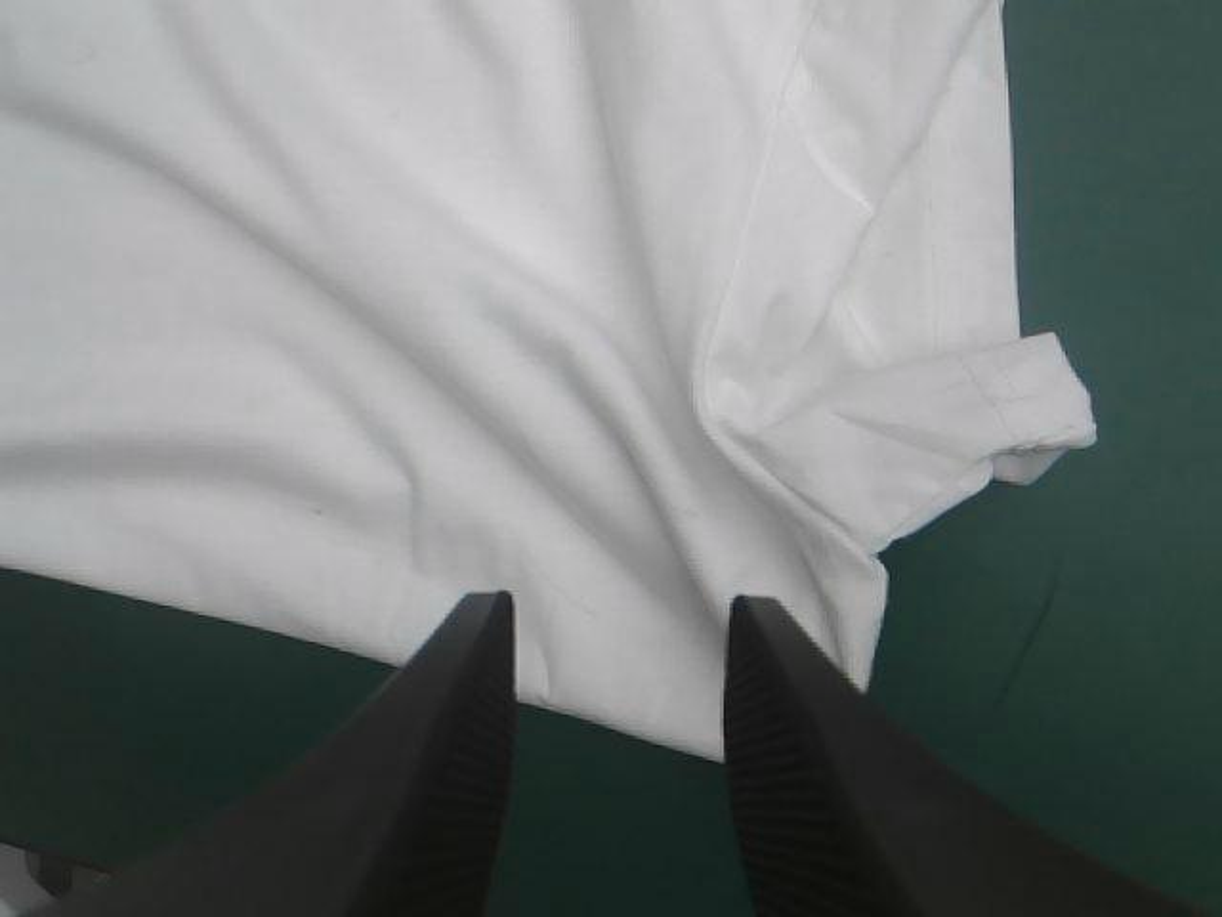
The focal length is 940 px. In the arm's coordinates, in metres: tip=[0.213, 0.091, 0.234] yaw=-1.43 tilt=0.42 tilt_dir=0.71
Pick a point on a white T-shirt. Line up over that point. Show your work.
White T-shirt: pixel (600, 310)
Where the gripper would land: (722, 538)
Error right in the image ≈ -0.040 m
Error up in the image ≈ 0.061 m
Image right, in the arm's axes = (cos(yaw), sin(yaw)) = (cos(-1.43), sin(-1.43)) = (0.140, -0.990)
Image up, in the arm's axes = (-sin(yaw), cos(yaw)) = (0.990, 0.140)
Move = error right * image right + error up * image up = -0.040 * (0.140, -0.990) + 0.061 * (0.990, 0.140) = (0.055, 0.048) m
Goal = tip + move = (0.213, 0.091) + (0.055, 0.048) = (0.268, 0.139) m
Distance to move = sqrt(0.055^2 + 0.048^2) = 0.073 m
Lined up already (within 0.02 m)? 0.073 >= 0.02, so no
